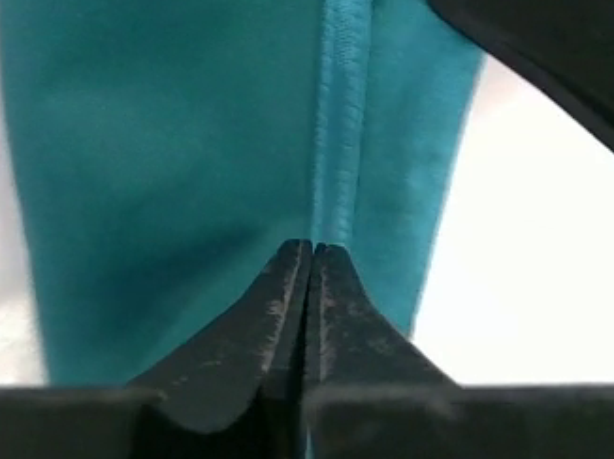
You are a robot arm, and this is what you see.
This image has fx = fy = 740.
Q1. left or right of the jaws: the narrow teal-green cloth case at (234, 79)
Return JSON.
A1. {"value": "left"}

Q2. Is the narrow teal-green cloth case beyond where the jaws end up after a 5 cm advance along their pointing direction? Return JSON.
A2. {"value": false}

